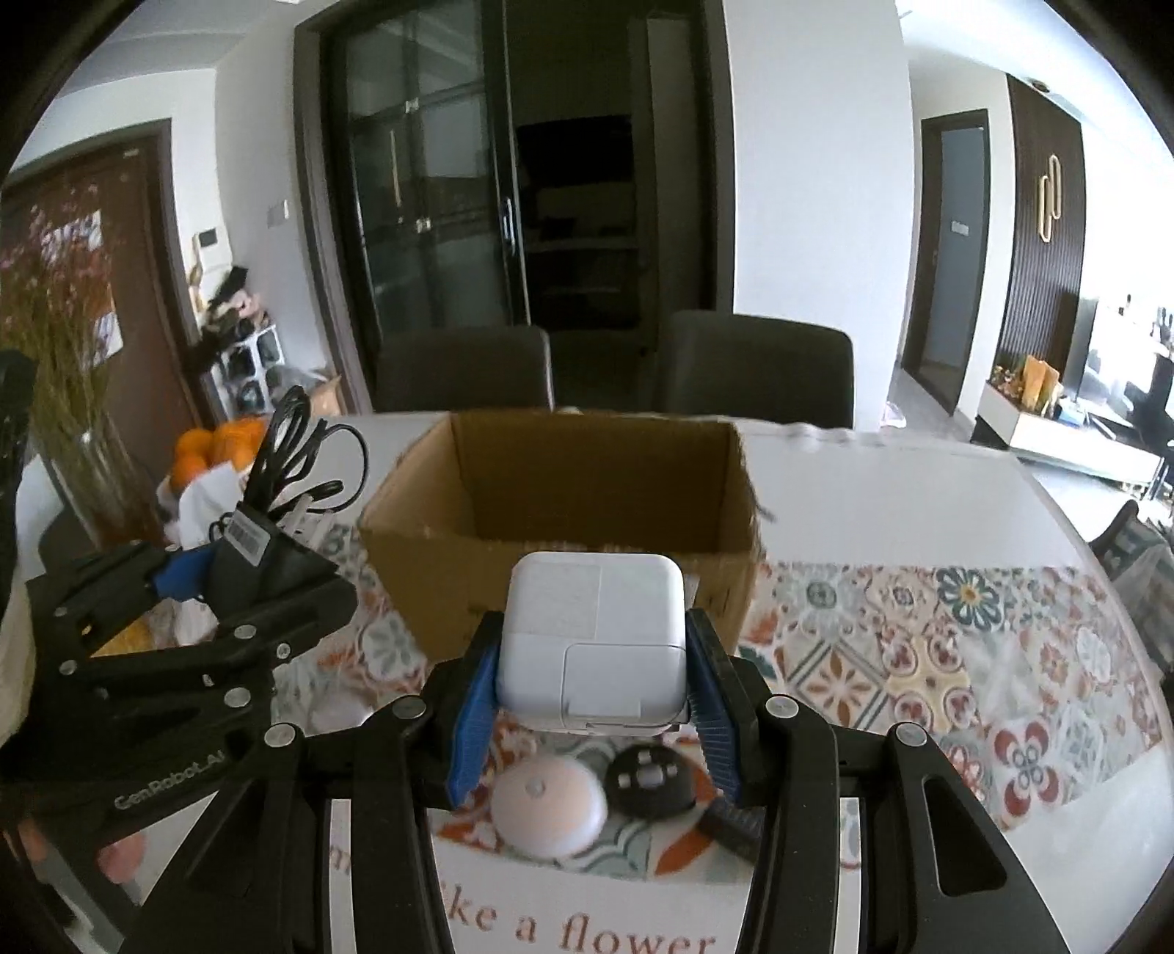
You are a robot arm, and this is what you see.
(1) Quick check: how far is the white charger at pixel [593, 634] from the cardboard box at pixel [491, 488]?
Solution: 12.3 in
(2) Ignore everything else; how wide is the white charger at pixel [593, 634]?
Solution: 1.7 in
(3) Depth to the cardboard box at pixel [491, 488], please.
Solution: 15.6 in
